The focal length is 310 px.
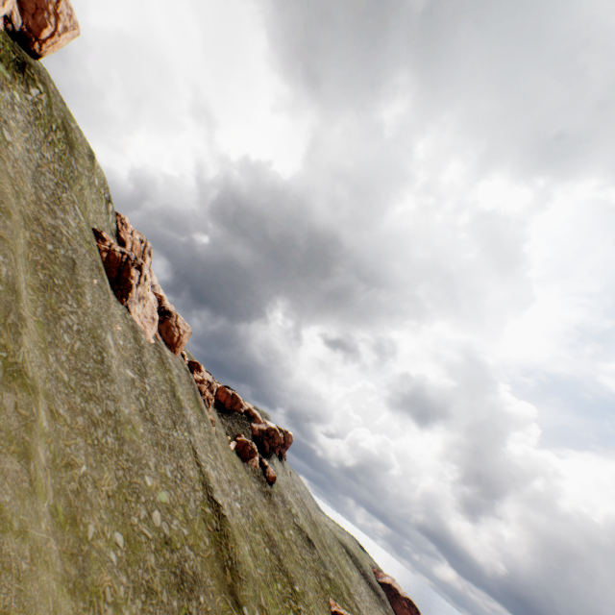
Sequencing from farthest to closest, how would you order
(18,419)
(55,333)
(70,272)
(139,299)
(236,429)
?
(236,429)
(139,299)
(70,272)
(55,333)
(18,419)

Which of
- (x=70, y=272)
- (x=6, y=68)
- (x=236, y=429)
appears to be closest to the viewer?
(x=70, y=272)

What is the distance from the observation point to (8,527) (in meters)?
11.7

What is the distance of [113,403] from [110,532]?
1090 cm

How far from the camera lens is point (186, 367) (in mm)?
59344

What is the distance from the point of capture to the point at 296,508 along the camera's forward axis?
2901 inches

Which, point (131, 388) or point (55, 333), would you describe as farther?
point (131, 388)

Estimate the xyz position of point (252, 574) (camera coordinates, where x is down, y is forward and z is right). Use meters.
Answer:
(31.41, 36.22, -6.51)

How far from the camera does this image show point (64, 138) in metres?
43.1

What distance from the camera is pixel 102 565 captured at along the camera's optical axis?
19.0m

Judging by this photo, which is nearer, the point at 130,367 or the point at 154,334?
the point at 130,367

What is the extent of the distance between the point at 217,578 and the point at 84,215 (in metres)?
47.2

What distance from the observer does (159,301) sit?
56.2 m

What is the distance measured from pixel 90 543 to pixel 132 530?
5323 millimetres

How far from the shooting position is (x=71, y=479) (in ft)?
64.5

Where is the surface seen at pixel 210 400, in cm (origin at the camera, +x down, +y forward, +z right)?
(1827, 6059, -1903)

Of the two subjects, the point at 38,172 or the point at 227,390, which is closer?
the point at 38,172

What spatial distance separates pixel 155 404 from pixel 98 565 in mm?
21054

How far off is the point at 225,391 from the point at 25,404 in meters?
65.3

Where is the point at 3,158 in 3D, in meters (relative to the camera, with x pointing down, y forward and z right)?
(-13.10, 26.95, -26.66)

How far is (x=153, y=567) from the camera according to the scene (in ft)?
77.9

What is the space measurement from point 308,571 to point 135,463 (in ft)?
157

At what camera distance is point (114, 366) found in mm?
31953
